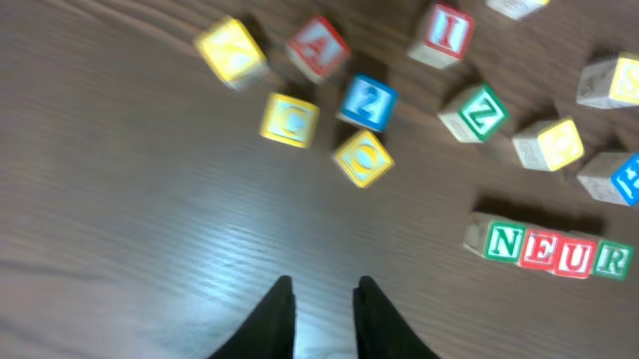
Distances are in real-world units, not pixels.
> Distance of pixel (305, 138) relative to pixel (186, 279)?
It's about 0.147 metres.
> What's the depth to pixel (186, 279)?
Around 0.253 metres.
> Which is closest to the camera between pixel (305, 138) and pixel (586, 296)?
Closer: pixel (305, 138)
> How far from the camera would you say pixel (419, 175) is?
Approximately 0.260 metres.
